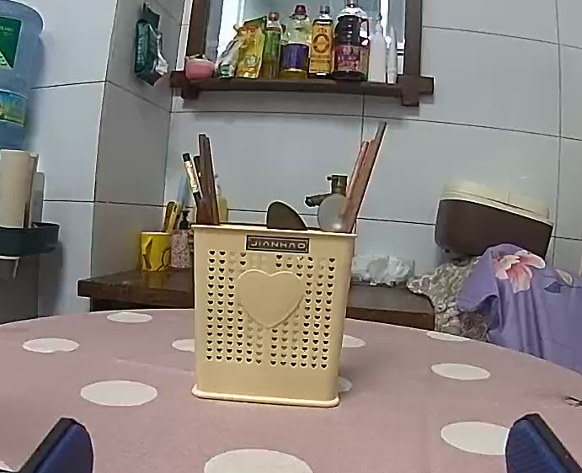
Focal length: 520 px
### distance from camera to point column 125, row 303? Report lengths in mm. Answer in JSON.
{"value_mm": 1150}

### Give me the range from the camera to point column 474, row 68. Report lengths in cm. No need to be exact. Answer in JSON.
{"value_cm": 143}

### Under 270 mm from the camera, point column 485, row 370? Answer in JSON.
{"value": false}

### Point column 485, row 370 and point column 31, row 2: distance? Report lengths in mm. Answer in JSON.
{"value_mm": 1440}

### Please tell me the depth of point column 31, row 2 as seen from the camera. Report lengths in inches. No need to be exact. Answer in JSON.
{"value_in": 49}

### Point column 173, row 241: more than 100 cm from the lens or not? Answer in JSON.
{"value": true}

